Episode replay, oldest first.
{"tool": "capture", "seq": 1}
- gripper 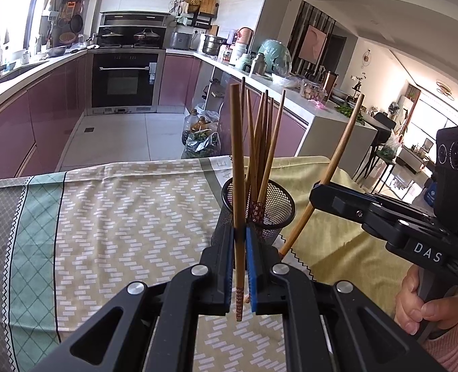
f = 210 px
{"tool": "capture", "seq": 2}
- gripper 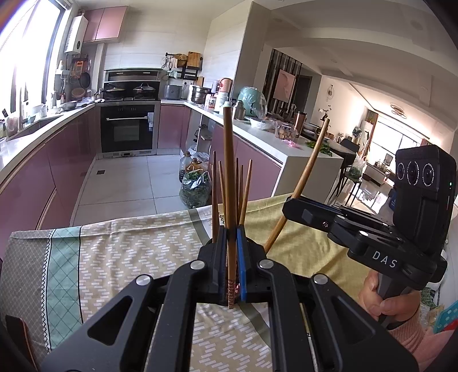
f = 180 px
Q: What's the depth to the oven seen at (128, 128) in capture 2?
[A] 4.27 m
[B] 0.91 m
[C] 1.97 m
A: [C] 1.97 m
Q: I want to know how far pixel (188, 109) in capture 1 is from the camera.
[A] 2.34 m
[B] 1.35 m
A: [A] 2.34 m
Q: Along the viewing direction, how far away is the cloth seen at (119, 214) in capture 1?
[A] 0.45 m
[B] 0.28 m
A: [B] 0.28 m
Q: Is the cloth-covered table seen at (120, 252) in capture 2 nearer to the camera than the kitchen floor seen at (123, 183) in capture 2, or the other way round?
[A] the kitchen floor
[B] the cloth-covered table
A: [B] the cloth-covered table
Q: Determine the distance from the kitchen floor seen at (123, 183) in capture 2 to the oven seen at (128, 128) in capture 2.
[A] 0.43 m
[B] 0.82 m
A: [B] 0.82 m
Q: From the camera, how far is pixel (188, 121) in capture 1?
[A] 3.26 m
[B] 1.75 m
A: [B] 1.75 m
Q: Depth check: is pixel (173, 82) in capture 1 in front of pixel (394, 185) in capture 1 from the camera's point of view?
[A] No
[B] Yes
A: [B] Yes
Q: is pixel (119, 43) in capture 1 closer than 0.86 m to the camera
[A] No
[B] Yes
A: [A] No
